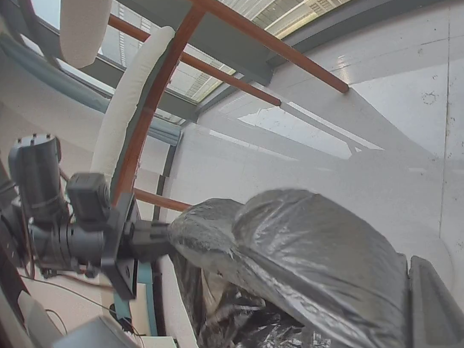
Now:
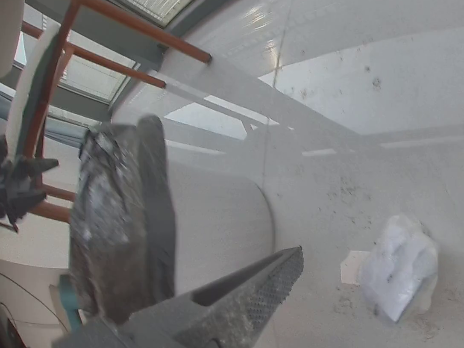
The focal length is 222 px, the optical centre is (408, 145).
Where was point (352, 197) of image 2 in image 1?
out of view
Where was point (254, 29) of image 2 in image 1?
[406, 69]
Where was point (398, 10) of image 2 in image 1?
out of view
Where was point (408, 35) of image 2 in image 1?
out of view
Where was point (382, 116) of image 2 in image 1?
out of view
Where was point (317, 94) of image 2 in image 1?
out of view
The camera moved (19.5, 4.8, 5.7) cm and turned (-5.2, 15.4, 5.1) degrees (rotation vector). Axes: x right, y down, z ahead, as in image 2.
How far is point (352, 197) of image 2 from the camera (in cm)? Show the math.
Match in image 1: out of view, so can't triangulate
Depth by eye ~ 27.3 cm
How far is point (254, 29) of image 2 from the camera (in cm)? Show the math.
Match in image 1: (406, 69)
Lens distortion: too large to triangulate
Depth by eye ~ 40.9 cm
